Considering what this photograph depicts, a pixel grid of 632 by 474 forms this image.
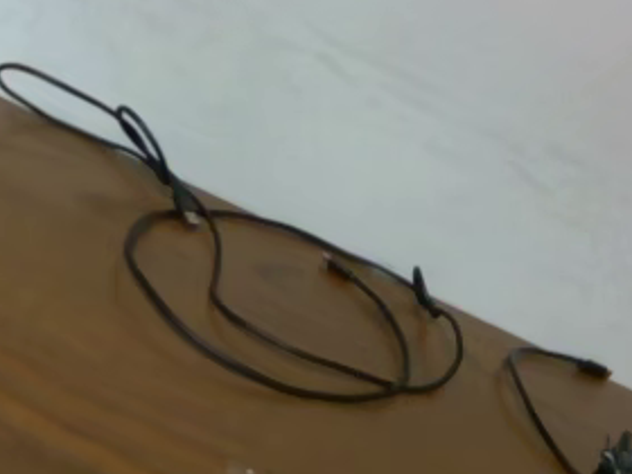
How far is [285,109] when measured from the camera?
0.608 metres

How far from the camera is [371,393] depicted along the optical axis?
48.8 cm

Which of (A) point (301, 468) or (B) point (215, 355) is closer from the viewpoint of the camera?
(A) point (301, 468)

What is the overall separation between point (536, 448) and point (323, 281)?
19.5 cm

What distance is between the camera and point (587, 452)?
55.7 centimetres

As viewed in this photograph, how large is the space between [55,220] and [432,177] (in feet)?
1.013

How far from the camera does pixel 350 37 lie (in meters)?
0.585

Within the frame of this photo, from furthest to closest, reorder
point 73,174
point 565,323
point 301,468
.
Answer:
1. point 565,323
2. point 73,174
3. point 301,468

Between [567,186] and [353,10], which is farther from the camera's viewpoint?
[567,186]

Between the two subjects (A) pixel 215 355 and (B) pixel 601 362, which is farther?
(B) pixel 601 362

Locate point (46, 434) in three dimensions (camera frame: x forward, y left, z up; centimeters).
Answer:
(32.1, 12.4, -9.2)

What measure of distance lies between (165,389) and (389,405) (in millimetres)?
164

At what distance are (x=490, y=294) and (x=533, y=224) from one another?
71 mm

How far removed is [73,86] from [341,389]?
33.9 cm

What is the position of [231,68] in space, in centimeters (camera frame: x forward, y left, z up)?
(59.5, 7.0, 13.5)

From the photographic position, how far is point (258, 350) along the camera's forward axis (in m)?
0.466

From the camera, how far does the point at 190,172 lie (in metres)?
0.630

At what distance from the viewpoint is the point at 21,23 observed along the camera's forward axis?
1.908 feet

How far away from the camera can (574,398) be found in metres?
0.625

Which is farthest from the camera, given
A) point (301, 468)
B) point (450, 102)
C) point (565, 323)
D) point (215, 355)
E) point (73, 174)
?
point (565, 323)

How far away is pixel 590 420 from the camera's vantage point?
0.602m

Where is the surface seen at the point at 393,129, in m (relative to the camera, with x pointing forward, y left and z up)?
(0.612, -0.060, 0.086)

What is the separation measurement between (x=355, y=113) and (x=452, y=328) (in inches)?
7.67
